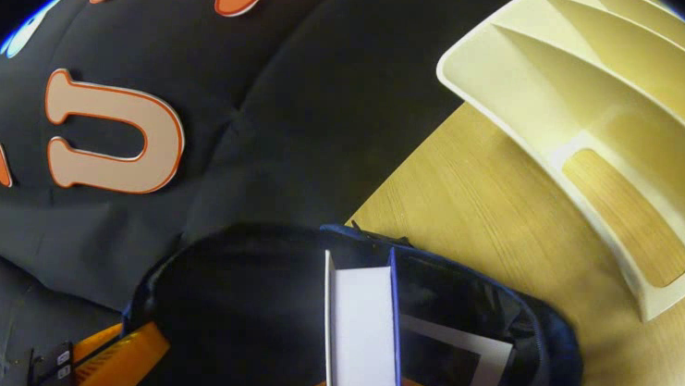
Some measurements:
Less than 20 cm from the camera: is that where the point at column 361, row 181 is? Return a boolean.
false
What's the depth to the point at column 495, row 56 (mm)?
It's 217 mm away.
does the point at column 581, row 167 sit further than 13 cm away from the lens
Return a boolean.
true
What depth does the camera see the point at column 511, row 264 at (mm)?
279 mm or so.
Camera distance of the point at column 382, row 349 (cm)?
About 11.4 cm from the camera.
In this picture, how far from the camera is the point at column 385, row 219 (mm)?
About 522 mm from the camera.
